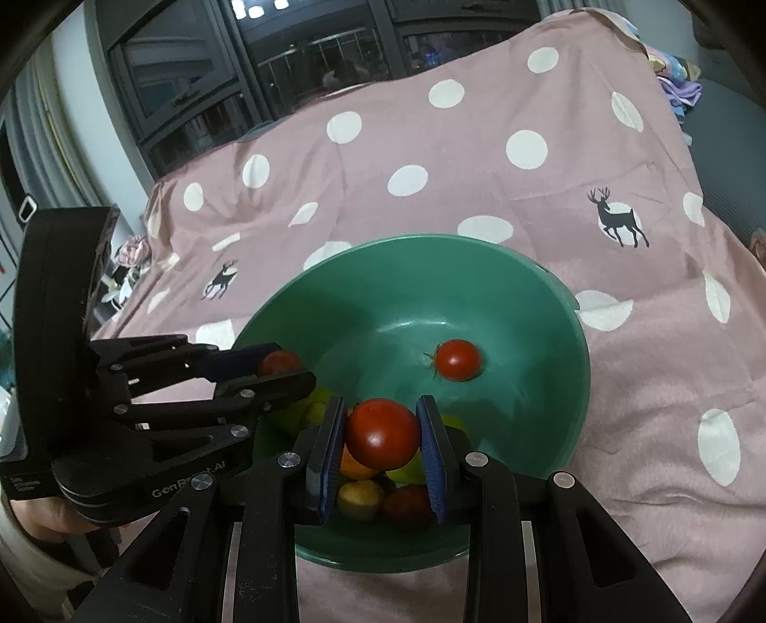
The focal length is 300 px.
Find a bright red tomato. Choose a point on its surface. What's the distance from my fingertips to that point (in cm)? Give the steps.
Where the fingertips would meet: pixel (383, 409), depth ≈ 12.9 cm
Bright red tomato: pixel (381, 436), depth ≈ 9.9 cm
Ahead = object depth - fingertip depth = 9.9 - 12.9 = -3.0 cm
Right of the fingertips ≈ -0.1 cm
Down from the fingertips ≈ 0.2 cm
Total distance = √(ahead² + right² + down²) = √((-3.0)² + (-0.1)² + 0.2²) = 3.0 cm
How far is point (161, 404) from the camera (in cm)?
9.6
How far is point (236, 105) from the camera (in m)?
0.854
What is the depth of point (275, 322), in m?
0.208
